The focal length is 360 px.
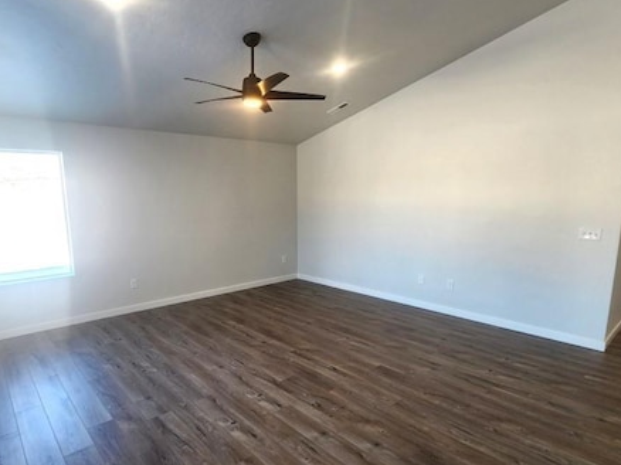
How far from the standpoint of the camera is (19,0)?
2.34 metres

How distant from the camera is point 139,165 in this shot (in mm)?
4755

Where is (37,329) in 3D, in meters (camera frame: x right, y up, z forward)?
(-3.30, -1.17, 3.92)

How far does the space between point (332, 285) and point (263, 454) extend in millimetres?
4259

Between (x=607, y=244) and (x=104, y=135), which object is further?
(x=104, y=135)

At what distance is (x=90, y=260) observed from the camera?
4.34 m

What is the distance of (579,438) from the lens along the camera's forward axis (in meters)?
2.41

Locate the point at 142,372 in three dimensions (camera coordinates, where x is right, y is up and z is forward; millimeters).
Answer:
(-1532, -1273, 3035)

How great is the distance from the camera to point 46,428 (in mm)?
2202

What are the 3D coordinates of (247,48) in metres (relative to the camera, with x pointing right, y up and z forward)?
(-0.61, 1.67, 3.45)

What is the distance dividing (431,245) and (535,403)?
242cm

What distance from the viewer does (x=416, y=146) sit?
504 centimetres

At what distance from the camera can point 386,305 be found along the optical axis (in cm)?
517

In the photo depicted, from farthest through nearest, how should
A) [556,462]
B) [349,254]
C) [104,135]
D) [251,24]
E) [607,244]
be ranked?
[349,254] → [104,135] → [607,244] → [251,24] → [556,462]

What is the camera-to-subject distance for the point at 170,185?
5082 mm

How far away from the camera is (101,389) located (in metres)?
2.72

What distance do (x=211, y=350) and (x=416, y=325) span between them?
2.40m

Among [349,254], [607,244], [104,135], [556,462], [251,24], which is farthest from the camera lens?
[349,254]

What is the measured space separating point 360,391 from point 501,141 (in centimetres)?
316

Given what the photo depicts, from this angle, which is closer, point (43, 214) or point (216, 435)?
point (216, 435)

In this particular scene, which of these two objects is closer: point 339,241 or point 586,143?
point 586,143

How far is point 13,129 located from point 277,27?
3.11m

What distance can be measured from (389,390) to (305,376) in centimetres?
69
